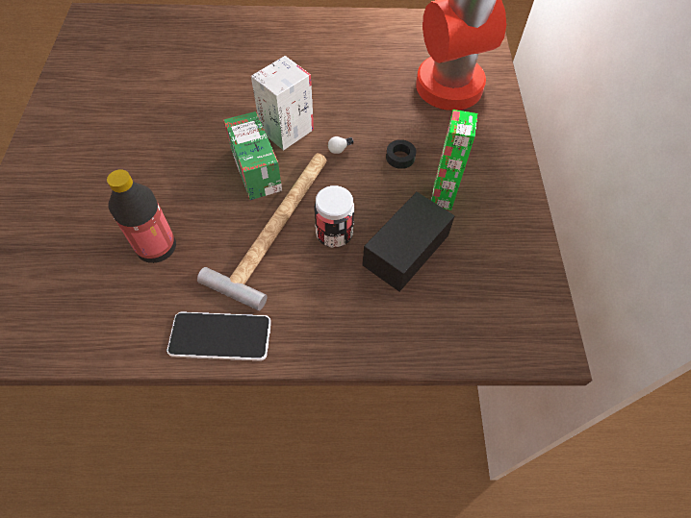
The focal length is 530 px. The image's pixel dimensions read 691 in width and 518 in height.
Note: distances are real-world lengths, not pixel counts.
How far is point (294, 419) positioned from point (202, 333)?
36.71 inches

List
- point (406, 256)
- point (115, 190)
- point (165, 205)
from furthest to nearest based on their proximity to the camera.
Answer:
point (165, 205) > point (406, 256) > point (115, 190)

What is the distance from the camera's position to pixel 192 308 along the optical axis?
81.8 centimetres

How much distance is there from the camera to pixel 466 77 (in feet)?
3.326

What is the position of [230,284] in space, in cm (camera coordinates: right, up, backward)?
(-17.7, -4.0, -81.0)

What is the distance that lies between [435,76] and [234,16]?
0.494 metres

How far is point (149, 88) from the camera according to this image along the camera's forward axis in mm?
1065

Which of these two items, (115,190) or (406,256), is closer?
(115,190)

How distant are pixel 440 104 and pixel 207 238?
523 millimetres

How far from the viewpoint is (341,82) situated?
1.084 metres

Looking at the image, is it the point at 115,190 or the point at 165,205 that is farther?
the point at 165,205

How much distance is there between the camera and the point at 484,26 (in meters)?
0.915

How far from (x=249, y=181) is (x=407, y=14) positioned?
61.8cm

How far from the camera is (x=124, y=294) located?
2.718 ft

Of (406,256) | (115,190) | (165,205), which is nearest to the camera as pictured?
(115,190)

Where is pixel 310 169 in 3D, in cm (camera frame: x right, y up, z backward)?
(-6.2, 15.9, -93.0)

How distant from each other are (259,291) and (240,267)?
51mm

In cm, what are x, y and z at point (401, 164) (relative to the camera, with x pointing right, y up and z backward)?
(10.3, 17.2, -95.8)

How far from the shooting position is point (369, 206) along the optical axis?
92.3cm

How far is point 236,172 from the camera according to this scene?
0.957 m

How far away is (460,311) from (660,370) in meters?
0.285

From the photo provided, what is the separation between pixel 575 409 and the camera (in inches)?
39.20
